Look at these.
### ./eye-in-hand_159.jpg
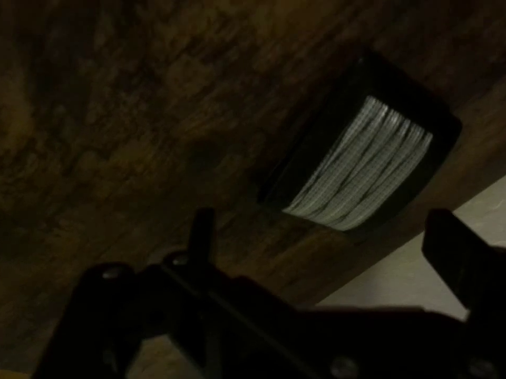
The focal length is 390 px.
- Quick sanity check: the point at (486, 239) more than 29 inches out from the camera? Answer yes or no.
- no
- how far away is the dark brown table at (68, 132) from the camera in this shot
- 8.3 inches
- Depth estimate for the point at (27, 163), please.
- 8.5 inches
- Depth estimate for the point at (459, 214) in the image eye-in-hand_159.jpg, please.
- 14.0 inches
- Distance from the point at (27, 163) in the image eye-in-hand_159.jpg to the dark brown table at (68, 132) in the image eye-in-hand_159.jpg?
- 1.3 inches
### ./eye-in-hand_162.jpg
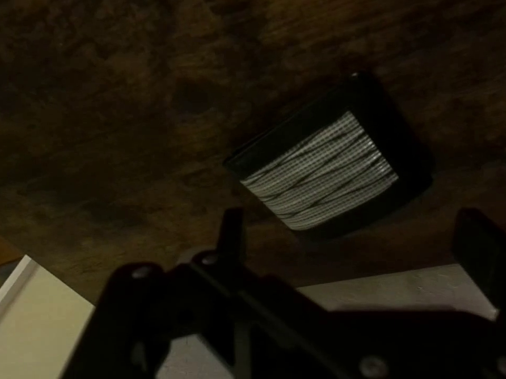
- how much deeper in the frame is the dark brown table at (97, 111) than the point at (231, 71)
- 1.6 inches
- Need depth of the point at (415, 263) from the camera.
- 12.9 inches
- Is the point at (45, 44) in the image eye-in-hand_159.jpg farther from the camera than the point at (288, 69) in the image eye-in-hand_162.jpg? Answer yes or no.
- no
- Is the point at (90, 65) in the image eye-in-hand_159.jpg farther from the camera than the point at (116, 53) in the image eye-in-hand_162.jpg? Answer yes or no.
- no
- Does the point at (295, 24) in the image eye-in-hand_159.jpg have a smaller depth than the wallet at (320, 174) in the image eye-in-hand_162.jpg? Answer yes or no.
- yes
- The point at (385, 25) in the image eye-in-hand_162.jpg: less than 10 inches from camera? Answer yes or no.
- yes
